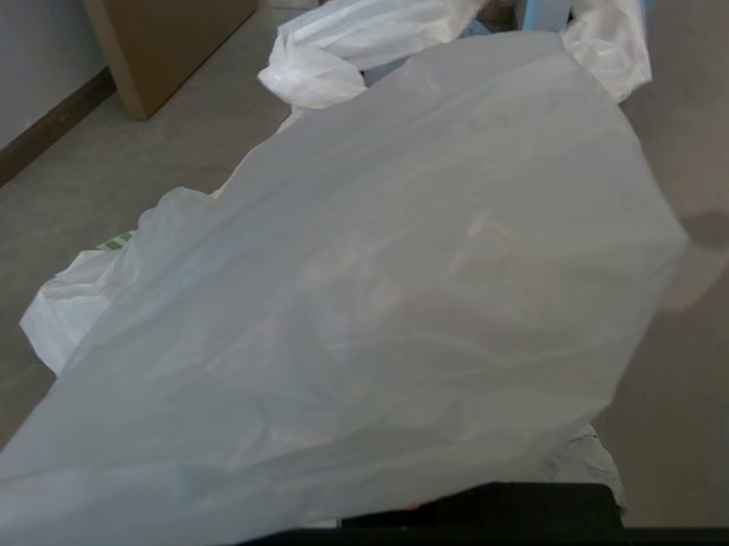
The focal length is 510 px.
Input: Can you tell me whether the spot at (215,36) or the spot at (91,216) is closer to the camera?
Output: the spot at (91,216)
Input: does the spot at (77,209) sit closer to the lens than the spot at (140,118) does
Output: yes
Input: How far is the spot at (175,42) from where the picture was taken?
Output: 1.63 m
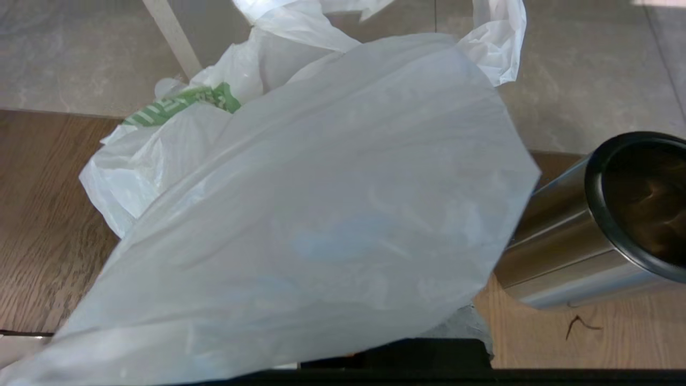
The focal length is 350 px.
Input: Can you tell me whether the spot at (605,154) or the spot at (596,56) is closer to the camera?
Output: the spot at (605,154)
Input: does the spot at (464,22) sit closer to the lens than the spot at (596,277) does
Output: no
Input: How far is the spot at (143,88) from where the picture was taken?
Output: 0.87 m
